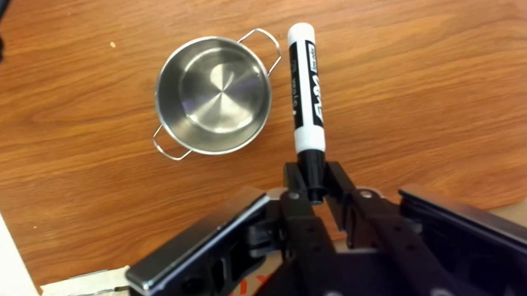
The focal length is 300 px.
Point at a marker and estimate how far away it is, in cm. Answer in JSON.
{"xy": [310, 139], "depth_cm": 17.3}
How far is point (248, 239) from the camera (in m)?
0.113
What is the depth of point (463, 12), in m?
0.302
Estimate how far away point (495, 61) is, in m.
0.314
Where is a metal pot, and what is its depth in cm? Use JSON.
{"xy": [213, 87], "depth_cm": 31.5}
